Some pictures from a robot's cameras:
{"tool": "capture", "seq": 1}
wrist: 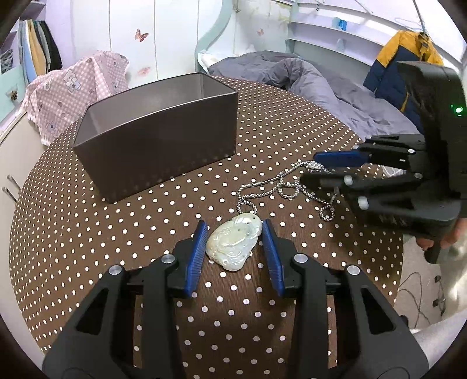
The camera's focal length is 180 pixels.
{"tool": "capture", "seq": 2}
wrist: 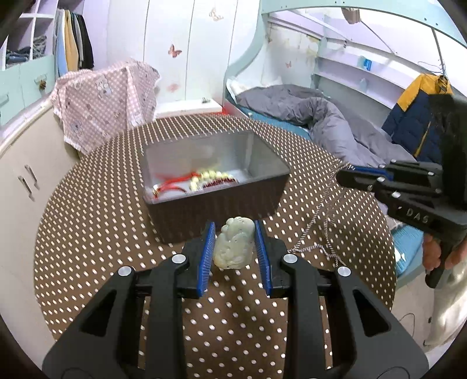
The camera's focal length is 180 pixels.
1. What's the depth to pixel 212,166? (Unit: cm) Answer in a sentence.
The depth at pixel 212,166 is 24.7 cm.
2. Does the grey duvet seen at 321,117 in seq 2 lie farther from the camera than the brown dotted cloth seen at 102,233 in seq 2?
Yes.
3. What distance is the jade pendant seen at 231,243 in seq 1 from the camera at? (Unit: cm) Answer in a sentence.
From the lens, the jade pendant seen at 231,243 in seq 1 is about 10.9 cm away.
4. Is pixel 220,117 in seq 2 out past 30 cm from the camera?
Yes.
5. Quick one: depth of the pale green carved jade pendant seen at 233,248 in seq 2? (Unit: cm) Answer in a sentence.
Measured from the camera, the pale green carved jade pendant seen at 233,248 in seq 2 is 11.2 cm away.
